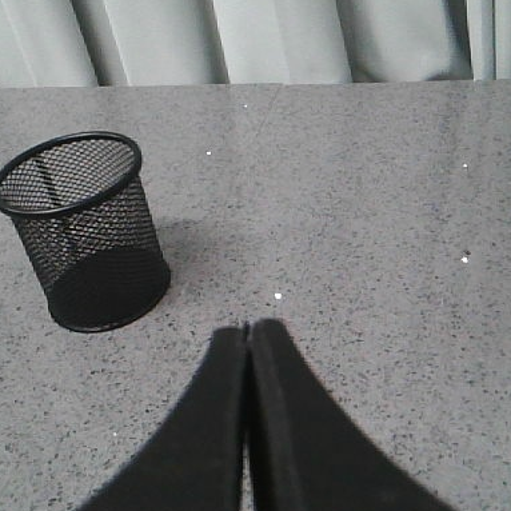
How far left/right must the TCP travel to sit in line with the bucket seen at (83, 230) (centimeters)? Left: 9.0 centimeters
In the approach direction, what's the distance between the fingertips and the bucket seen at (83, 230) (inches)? Approx. 9.3 inches
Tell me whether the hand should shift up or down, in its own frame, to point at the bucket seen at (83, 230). Down
